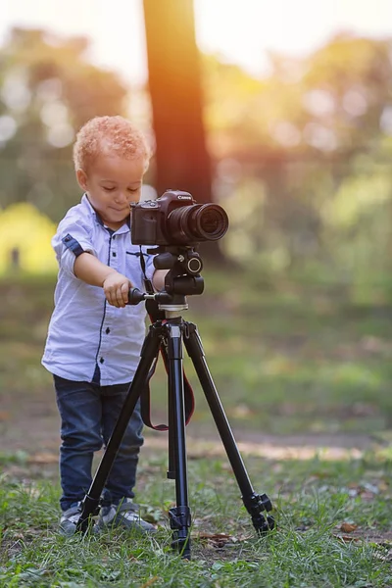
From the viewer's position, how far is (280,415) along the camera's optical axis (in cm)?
1239

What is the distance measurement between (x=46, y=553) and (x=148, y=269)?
4.33 ft

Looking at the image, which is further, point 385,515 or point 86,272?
point 385,515

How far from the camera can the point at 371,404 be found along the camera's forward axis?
12.9 m

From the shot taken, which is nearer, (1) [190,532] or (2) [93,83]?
(1) [190,532]

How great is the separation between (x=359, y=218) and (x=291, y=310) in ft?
25.4

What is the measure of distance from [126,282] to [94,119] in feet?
3.65

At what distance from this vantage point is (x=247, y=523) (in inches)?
258

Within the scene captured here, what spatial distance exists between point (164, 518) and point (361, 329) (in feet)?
35.4

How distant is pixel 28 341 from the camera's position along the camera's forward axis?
632 inches

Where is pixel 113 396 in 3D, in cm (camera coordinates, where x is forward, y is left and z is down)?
(624, 34, 42)

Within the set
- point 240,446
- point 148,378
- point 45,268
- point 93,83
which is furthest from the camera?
point 93,83

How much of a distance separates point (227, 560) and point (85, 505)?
59cm

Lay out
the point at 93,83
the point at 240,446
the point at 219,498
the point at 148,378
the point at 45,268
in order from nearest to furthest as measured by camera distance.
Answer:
the point at 148,378, the point at 219,498, the point at 240,446, the point at 45,268, the point at 93,83

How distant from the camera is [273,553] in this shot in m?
5.31

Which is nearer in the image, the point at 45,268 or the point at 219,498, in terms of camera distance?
the point at 219,498

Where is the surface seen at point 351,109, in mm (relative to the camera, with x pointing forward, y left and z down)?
(36339, -3701, -4402)

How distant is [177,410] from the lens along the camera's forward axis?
5311 millimetres

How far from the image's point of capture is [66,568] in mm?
4955

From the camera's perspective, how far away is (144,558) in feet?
17.4

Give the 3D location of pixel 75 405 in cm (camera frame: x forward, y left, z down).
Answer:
(606, 48, 44)

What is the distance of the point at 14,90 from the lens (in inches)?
1320

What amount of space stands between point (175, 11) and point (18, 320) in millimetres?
4858
